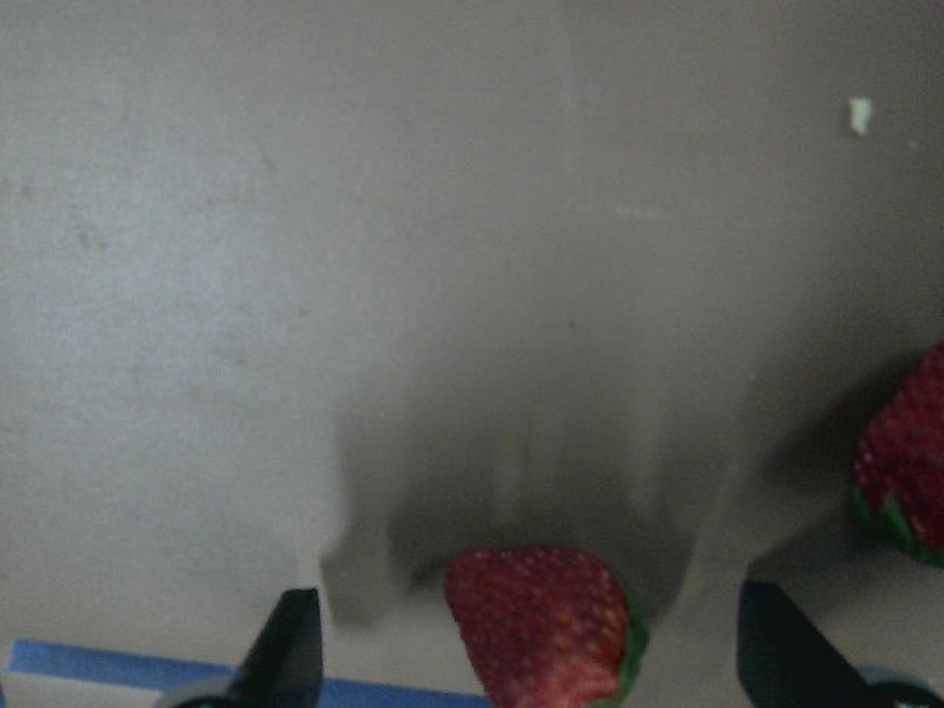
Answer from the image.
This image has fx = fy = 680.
whats the distance gripper tips -> the strawberry seen at [552, 634]
(Unit: mm) Just the number.

42

